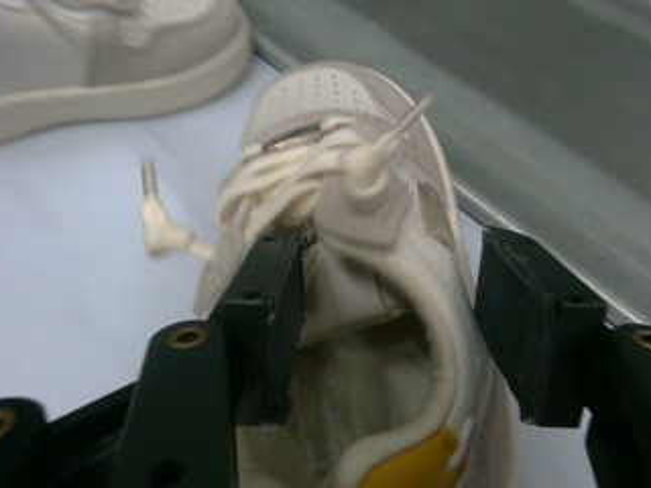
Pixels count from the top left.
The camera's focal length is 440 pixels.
Measured from the camera, the farther of point (601, 228) and point (641, 72) is point (641, 72).
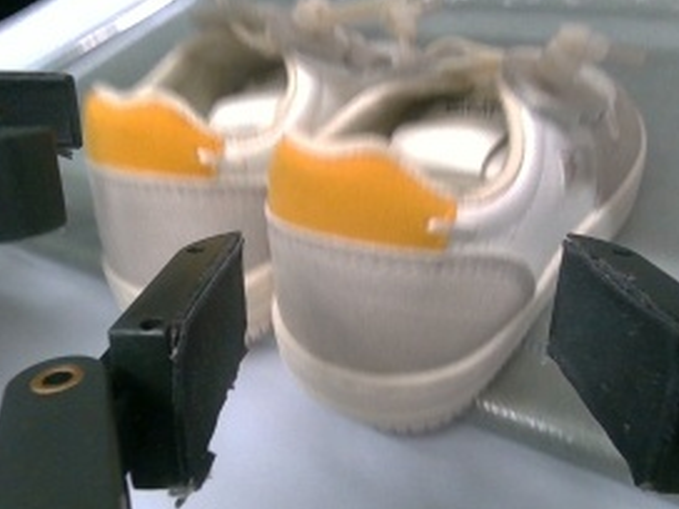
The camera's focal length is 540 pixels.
Measured from the camera, the farther of point (151, 330) and point (677, 56) is point (677, 56).
